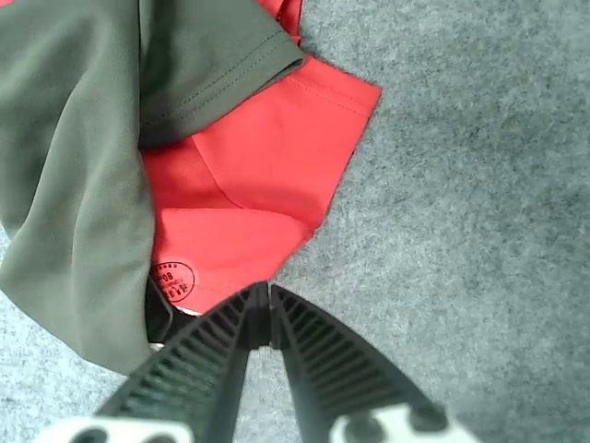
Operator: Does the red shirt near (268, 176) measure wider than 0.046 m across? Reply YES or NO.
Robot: YES
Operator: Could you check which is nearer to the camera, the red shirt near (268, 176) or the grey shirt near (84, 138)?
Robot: Going with the grey shirt.
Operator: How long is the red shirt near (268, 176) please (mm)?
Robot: I'd put the red shirt near (268, 176) at 135 mm.
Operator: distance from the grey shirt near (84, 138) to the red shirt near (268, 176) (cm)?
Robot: ~9.5 cm
